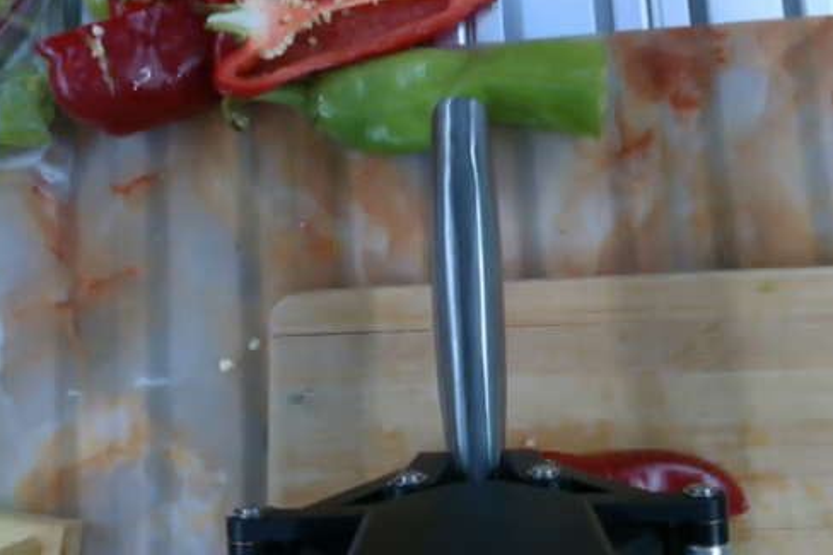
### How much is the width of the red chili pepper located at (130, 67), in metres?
0.06 m

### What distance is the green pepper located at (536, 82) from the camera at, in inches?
12 in

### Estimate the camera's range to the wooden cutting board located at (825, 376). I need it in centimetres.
30 cm

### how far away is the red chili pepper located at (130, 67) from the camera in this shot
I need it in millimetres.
306 mm

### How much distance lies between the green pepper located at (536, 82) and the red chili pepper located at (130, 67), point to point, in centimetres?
16 cm

